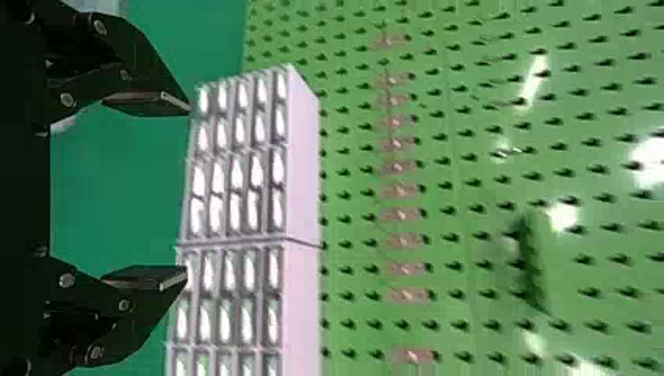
Comparing pixel <188, 206> and pixel <364, 129>, the more distant object is pixel <364, 129>.
Comparing pixel <635, 359> and pixel <422, 119>, the more distant object is pixel <422, 119>.
Comparing pixel <224, 354> and pixel <458, 30>, the more distant object is pixel <458, 30>.
